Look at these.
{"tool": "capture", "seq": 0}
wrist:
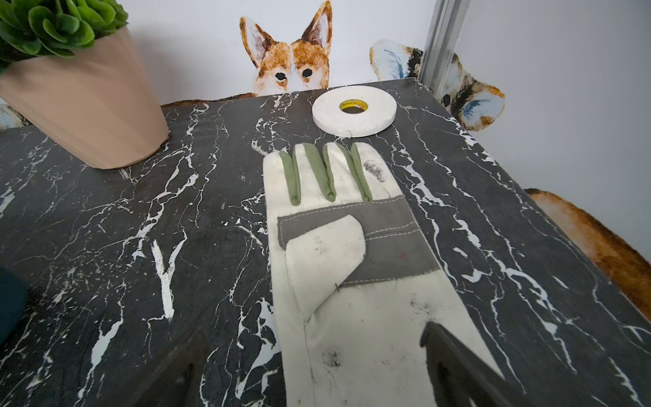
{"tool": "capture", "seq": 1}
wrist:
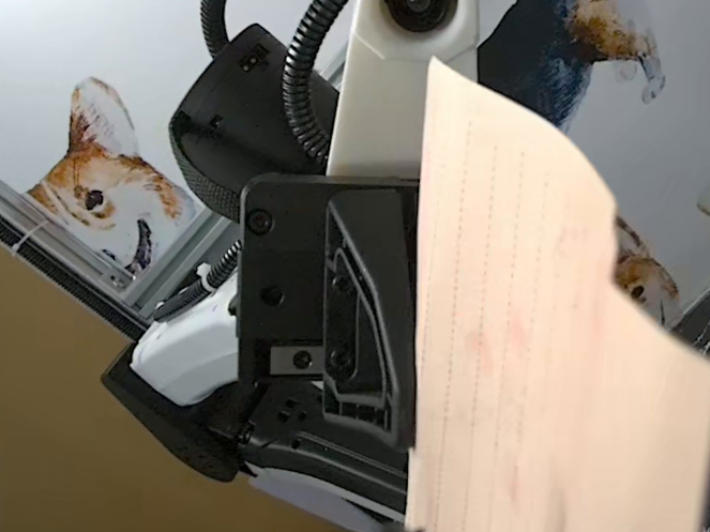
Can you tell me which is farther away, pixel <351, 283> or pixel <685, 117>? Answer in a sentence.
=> Out of pixel <351, 283> and pixel <685, 117>, the one further from the camera is pixel <685, 117>.
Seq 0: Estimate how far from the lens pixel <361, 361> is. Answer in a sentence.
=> From the lens, pixel <361, 361> is about 0.147 m away.
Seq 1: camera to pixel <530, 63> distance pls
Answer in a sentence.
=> Looking through the camera, pixel <530, 63> is about 0.693 m away.
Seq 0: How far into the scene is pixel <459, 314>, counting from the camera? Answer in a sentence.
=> Pixel <459, 314> lies at roughly 0.159 m from the camera.
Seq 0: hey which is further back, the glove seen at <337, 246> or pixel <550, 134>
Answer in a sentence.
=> Checking the glove seen at <337, 246> against pixel <550, 134>, the farther from the camera turns out to be pixel <550, 134>.
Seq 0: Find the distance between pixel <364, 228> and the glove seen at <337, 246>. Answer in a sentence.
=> The Euclidean distance from pixel <364, 228> to the glove seen at <337, 246> measures 0.032 m.
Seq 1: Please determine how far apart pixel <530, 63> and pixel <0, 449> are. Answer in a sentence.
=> The 3D distance between pixel <530, 63> and pixel <0, 449> comes to 0.841 m.
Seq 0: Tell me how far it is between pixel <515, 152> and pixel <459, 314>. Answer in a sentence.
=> From pixel <515, 152> to pixel <459, 314> it is 0.248 m.
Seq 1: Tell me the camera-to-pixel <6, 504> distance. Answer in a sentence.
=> From the lens, pixel <6, 504> is about 1.140 m away.
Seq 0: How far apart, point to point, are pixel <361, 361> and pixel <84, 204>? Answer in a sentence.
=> The segment joining pixel <361, 361> and pixel <84, 204> has a length of 0.322 m.
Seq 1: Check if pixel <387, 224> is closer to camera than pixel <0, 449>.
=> Yes.
